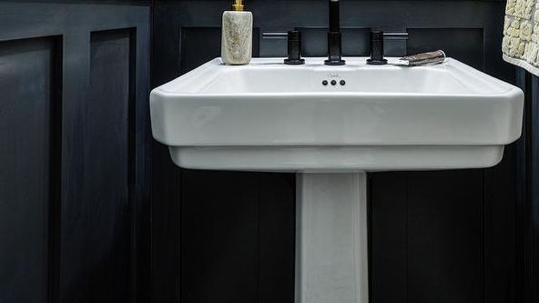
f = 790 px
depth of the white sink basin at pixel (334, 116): 1.3 m
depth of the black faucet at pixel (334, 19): 1.8 m
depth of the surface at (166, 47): 1.9 m
